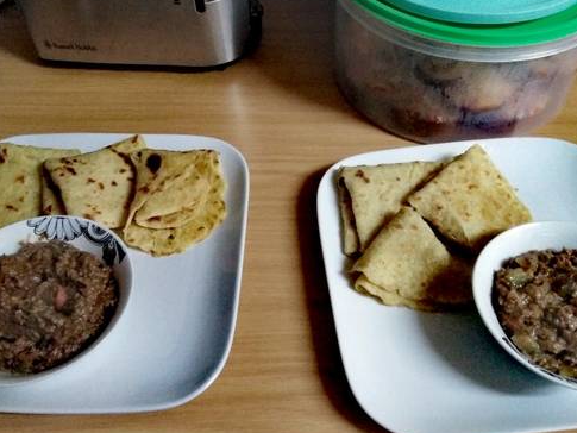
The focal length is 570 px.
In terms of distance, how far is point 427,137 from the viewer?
75 cm

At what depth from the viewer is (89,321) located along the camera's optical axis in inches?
22.1

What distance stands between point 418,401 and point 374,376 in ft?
0.15

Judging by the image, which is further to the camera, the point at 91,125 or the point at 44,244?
the point at 91,125

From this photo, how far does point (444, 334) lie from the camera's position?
0.57m

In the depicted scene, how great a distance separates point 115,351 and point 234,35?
47cm

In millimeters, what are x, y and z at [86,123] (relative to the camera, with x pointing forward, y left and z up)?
(793, 279, 129)

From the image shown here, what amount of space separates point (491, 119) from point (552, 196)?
0.41 ft

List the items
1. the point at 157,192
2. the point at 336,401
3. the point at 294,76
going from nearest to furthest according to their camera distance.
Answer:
the point at 336,401
the point at 157,192
the point at 294,76

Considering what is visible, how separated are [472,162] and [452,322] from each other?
0.69 ft

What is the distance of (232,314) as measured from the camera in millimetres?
572

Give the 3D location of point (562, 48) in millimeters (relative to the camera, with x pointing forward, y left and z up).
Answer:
(647, -316, 194)

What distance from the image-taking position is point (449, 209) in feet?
2.10

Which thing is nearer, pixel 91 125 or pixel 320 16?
pixel 91 125

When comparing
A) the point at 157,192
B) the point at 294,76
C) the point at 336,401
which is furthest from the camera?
the point at 294,76

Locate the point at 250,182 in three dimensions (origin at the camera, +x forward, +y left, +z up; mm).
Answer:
(714, 48, 43)

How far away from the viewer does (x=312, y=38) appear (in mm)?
908

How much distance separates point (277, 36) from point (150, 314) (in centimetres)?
52

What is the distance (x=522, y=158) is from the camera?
714mm

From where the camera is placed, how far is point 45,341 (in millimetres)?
549

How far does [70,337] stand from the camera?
549 mm

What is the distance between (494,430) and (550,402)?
63mm
